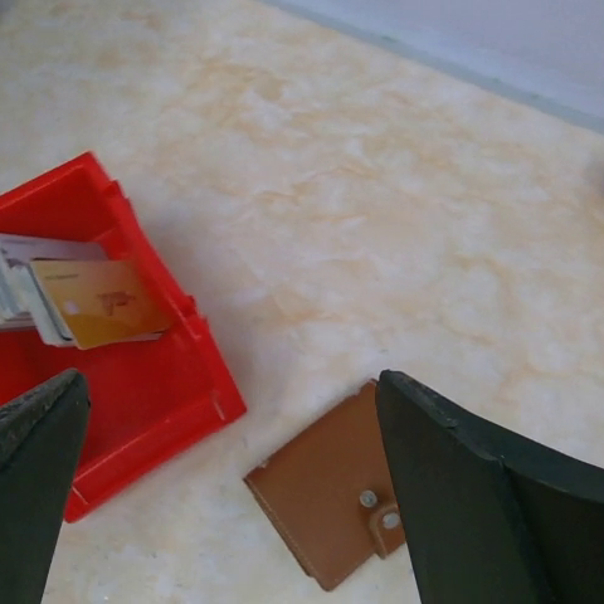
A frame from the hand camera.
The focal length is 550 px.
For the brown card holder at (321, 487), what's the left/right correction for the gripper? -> Just about 0.046 meters to the right.
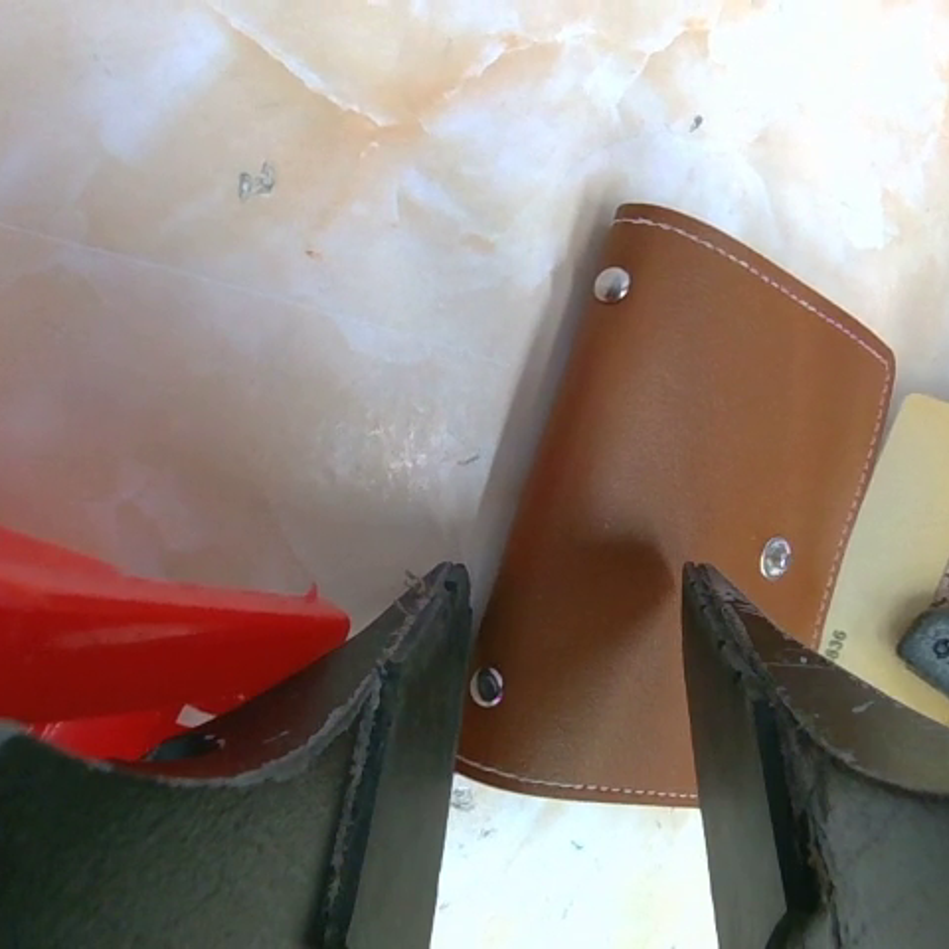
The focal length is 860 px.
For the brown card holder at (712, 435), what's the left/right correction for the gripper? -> Just about 0.026 meters to the right.
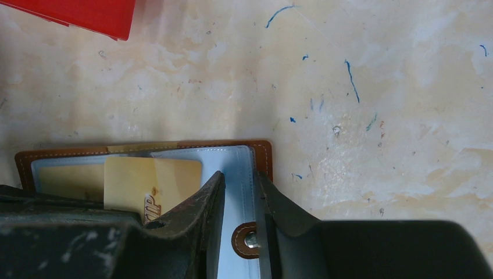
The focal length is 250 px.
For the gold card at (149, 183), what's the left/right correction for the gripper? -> Just about 0.054 meters to the left.
